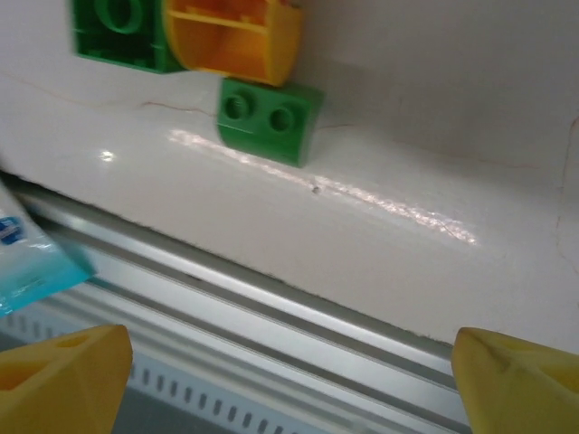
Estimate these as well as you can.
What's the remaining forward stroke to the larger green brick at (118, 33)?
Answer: 5.5 cm
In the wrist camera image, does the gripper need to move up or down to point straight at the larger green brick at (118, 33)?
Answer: Up
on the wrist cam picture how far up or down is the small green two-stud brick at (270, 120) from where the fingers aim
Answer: Up by 4.8 cm
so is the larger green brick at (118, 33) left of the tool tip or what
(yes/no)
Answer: Yes
